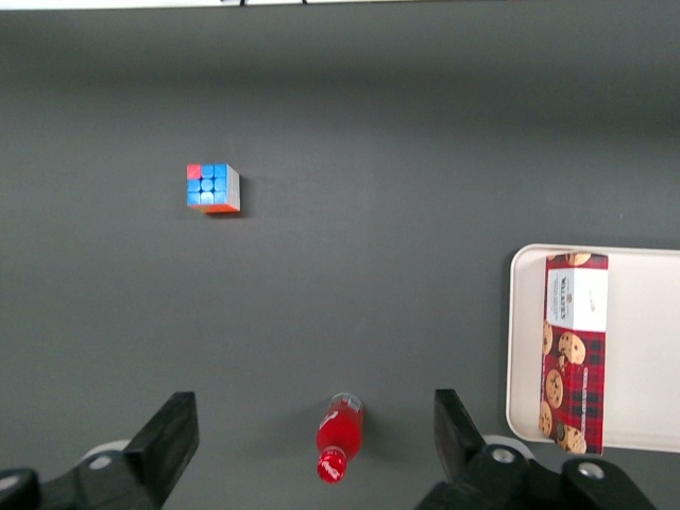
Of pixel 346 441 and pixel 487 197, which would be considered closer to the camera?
pixel 346 441

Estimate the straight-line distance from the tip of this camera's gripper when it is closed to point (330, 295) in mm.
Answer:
424

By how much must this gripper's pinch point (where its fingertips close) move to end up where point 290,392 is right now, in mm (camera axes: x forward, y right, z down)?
(420, -62, 135)

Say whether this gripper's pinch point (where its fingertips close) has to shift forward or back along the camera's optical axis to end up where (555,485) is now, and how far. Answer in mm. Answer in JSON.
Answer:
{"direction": "back", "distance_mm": 65}

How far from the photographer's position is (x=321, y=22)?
0.61 meters

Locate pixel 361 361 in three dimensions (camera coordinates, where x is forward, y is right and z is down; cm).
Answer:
(57.9, 2.6, 14.2)

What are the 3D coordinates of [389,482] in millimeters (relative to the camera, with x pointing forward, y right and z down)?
(567, 64, 308)

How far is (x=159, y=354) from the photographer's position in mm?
599

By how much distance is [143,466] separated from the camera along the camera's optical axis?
0.11m

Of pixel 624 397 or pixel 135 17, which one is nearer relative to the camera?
pixel 624 397

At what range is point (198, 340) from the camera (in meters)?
0.60

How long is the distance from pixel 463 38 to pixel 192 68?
406 mm

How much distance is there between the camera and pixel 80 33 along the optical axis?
637 millimetres

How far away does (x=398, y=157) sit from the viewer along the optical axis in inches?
23.33

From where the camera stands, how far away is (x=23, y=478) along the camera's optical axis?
98 mm

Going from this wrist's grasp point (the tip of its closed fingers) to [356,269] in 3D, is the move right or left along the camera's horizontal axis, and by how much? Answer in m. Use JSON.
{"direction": "right", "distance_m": 0.031}

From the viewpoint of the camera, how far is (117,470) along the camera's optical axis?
0.10m

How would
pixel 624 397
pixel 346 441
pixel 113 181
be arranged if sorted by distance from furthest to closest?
pixel 113 181 → pixel 624 397 → pixel 346 441

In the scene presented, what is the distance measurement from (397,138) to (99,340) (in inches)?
20.84

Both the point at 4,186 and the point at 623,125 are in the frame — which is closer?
the point at 623,125

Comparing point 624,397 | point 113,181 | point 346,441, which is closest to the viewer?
point 346,441

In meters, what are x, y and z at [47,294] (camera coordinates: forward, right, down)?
(0.615, -0.445, 0.052)

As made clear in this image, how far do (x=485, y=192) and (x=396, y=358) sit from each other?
0.27 m

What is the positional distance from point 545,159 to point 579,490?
0.58m

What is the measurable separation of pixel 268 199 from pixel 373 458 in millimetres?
396

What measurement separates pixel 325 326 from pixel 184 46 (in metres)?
0.47

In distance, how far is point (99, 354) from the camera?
23.80 inches
